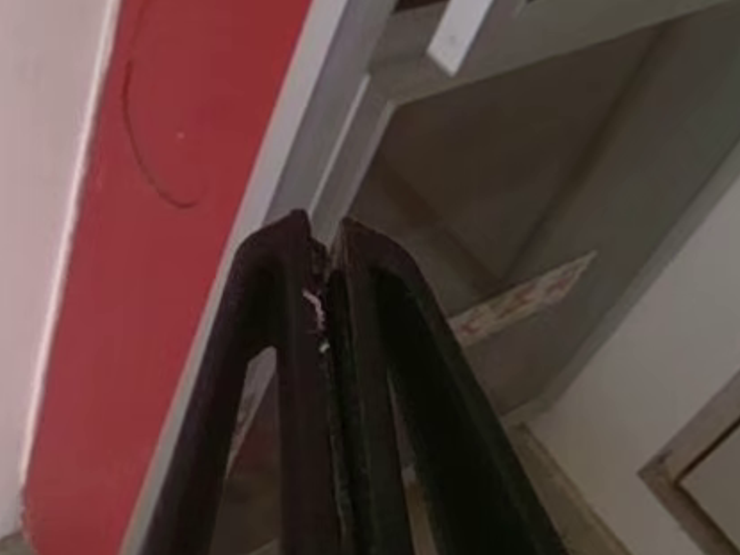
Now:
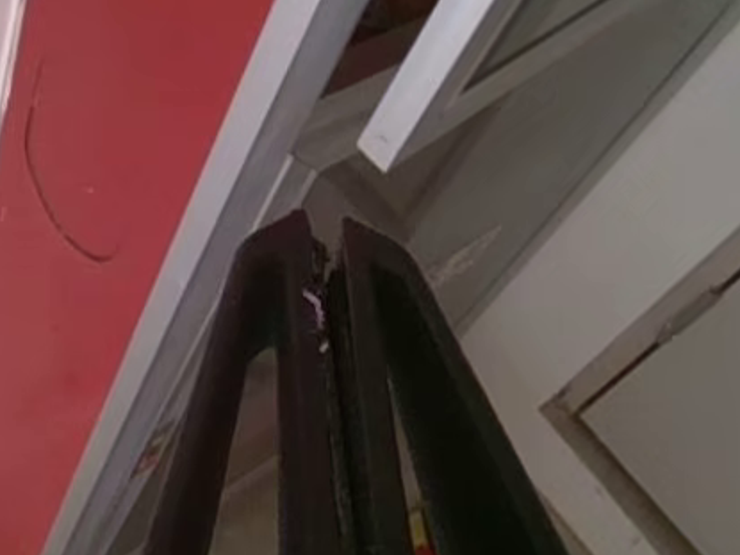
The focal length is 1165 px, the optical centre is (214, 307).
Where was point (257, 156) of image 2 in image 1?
[326, 80]
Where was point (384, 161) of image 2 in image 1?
[451, 68]
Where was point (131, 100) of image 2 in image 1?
[220, 35]
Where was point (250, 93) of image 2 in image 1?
[327, 1]
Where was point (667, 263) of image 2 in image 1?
out of view
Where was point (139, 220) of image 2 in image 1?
[224, 158]
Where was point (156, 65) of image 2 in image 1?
out of view
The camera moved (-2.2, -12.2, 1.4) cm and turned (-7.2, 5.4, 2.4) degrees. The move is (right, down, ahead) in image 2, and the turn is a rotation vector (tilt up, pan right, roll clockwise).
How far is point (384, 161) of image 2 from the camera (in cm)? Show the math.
In image 1: (451, 68)
Lens distortion: small
With the camera's turn undone = (451, 68) rotated by (7.2, -5.4, -2.4) degrees = (331, -93)
Parallax in y = -93 - 161 = -254 px
Pixels from centre = -93 - 307 = -400 px
Depth = (focal length * move down - pixels from centre * move ahead) / parallax = (1165 * (-12.2) - (-400) * 1.4) / (-254) = (-14213 - (-560)) / (-254) = -13653 / (-254) = 53.8 cm
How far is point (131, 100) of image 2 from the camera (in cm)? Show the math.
In image 1: (220, 35)
Lens distortion: small
With the camera's turn undone = (220, 35) rotated by (7.2, -5.4, -2.4) degrees = (93, -124)
Parallax in y = -124 - 100 = -224 px
Pixels from centre = -124 - 307 = -431 px
Depth = (focal length * move down - pixels from centre * move ahead) / parallax = (1165 * (-12.2) - (-431) * 1.4) / (-224) = (-14213 - (-603.4)) / (-224) = -13609.6 / (-224) = 60.8 cm
